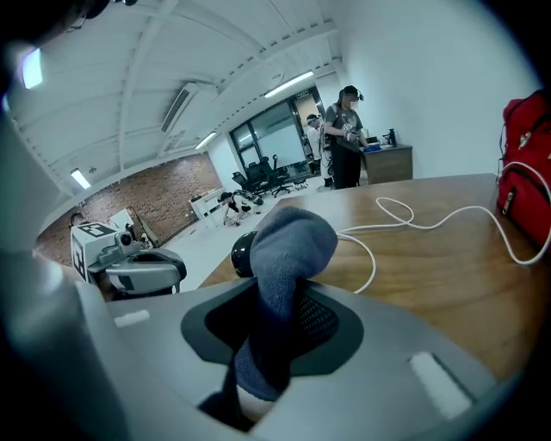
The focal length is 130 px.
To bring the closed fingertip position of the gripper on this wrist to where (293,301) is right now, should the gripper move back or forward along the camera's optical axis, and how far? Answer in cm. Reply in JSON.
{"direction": "back", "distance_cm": 2.6}

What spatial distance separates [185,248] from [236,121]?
432.8cm

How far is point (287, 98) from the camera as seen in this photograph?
3.111m

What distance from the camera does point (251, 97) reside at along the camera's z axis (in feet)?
9.410

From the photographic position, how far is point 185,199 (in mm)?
4234

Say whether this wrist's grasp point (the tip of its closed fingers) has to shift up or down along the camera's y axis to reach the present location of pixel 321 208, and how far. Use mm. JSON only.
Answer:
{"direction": "up", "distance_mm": 78}

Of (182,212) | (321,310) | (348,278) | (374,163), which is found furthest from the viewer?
(182,212)

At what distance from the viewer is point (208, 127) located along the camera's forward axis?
3.486 m

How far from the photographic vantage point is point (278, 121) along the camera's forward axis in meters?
3.600

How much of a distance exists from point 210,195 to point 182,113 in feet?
6.517

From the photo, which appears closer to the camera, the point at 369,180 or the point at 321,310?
the point at 321,310

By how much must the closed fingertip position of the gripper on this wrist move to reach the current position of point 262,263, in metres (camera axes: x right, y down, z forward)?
(-0.004, -0.018, -0.015)

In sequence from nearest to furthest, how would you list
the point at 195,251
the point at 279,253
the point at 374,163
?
1. the point at 279,253
2. the point at 374,163
3. the point at 195,251

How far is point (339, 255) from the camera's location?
21.5 cm

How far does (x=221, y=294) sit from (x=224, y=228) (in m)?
2.973

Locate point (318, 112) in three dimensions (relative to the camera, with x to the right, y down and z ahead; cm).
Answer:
(116.5, -290.6, 299.9)

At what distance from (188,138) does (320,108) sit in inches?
162.00

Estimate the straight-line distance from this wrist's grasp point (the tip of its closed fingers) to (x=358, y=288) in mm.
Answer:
138

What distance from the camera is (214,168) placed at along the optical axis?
17.347 ft

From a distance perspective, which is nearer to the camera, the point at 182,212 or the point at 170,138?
the point at 170,138

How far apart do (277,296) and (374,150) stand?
145.4 cm

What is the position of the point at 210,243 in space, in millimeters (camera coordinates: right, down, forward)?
(-1295, 536, 2371)

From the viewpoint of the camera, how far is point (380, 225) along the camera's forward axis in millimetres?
219

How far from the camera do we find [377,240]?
20.5 cm

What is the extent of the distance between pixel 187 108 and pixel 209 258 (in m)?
2.951

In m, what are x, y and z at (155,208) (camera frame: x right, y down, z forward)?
(-3.958, -0.261, 3.353)

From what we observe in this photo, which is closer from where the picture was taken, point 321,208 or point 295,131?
point 321,208
